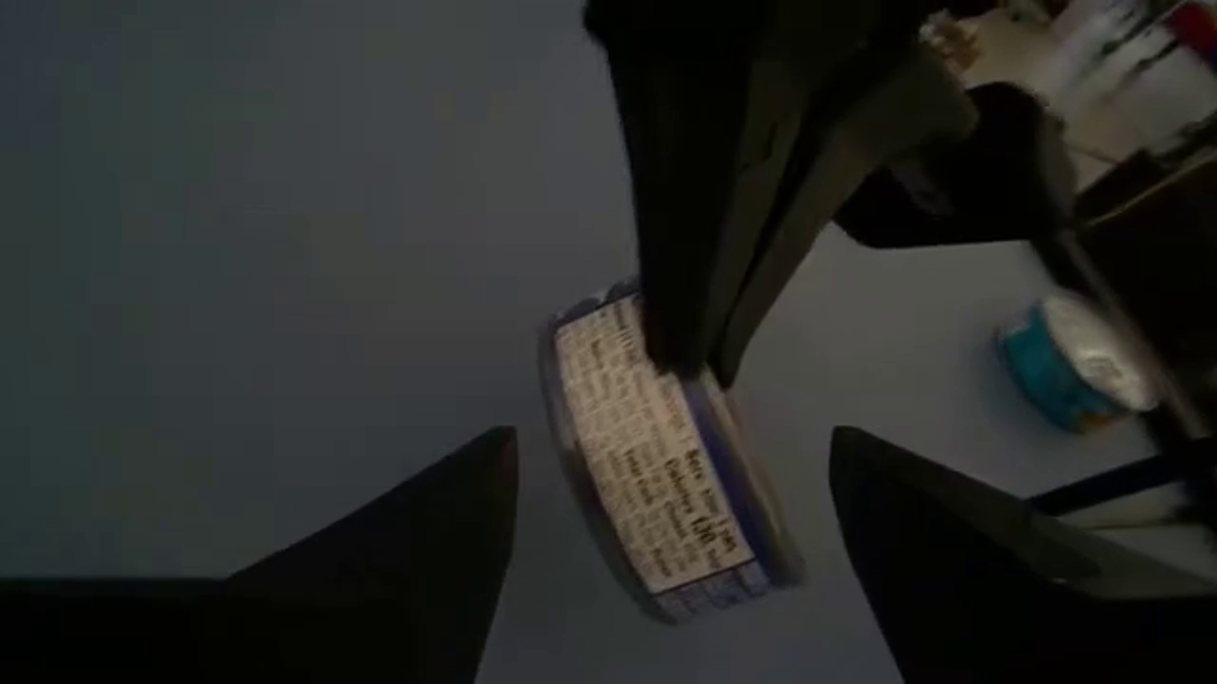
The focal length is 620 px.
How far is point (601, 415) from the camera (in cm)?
12.0
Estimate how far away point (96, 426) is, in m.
0.17
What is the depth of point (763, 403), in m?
0.28
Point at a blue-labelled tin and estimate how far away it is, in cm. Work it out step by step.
Pixel: (1079, 371)
Edges: (1031, 308), (1117, 419)
Span in the image = √((1117 − 1031)² + (419 − 308)²) = 140 px
Physical span ≈ 7.7 cm
Depth = focal length × physical span ÷ span in the image = 620 × 7.7 ÷ 140 = 34.1 cm
